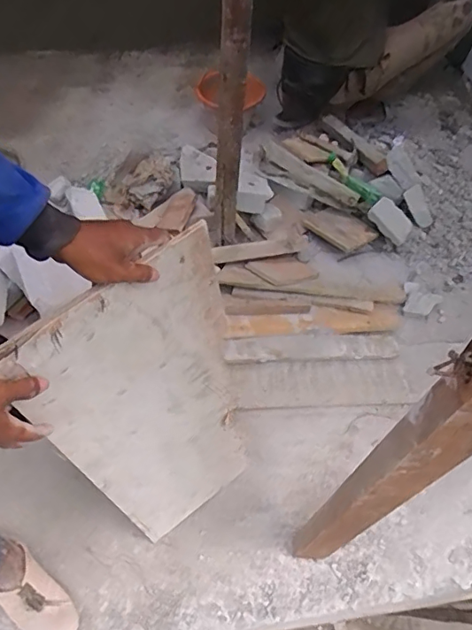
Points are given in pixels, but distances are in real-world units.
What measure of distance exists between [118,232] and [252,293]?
1040 mm

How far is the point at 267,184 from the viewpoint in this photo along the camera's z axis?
66.11 inches

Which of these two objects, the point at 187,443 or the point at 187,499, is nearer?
the point at 187,443

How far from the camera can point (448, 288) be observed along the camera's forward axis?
65.27 inches

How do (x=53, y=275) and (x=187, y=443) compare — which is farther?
(x=53, y=275)

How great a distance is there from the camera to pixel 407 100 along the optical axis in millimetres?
2451

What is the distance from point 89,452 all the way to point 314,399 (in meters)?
0.73

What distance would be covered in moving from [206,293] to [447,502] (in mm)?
956

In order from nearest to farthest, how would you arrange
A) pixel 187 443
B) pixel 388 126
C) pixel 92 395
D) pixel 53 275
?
pixel 92 395, pixel 187 443, pixel 53 275, pixel 388 126

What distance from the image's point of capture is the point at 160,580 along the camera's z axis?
1.12 m

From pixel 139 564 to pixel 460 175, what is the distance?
5.613ft

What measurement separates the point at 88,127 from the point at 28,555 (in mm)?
1751

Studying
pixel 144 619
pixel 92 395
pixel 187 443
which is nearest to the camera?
pixel 92 395

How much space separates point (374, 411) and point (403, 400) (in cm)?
9.1

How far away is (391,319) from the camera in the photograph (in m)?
1.54

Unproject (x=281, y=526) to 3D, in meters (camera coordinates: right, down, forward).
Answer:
(0.108, 0.511, 1.214)

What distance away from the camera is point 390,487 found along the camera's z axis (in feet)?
2.27

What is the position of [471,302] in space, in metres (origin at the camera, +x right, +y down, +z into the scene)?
(0.754, -0.041, 1.637)

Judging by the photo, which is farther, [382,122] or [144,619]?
[382,122]

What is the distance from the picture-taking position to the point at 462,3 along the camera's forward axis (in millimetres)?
1901

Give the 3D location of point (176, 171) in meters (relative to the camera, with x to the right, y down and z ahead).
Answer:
(-0.223, -0.540, 1.885)

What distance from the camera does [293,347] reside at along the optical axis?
1.46 m

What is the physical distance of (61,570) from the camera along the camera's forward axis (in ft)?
3.66
